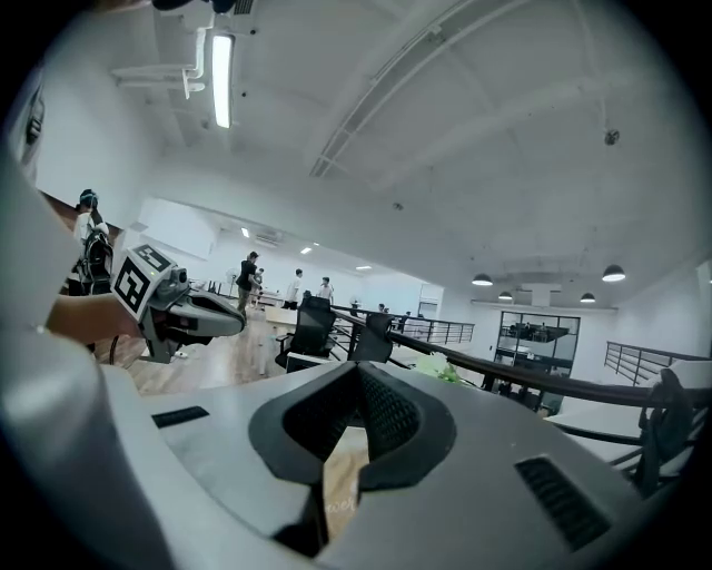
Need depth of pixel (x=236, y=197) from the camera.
2.43 metres
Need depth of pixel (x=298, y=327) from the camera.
2.14 metres
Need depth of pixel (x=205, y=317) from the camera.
0.22 metres
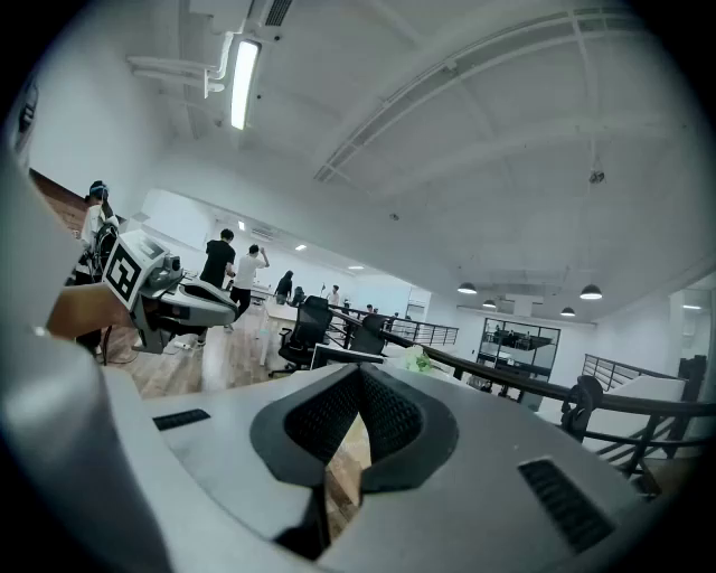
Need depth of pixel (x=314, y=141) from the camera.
2.29 metres
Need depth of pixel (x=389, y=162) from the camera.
2.58 metres
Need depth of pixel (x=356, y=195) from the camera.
3.72 metres
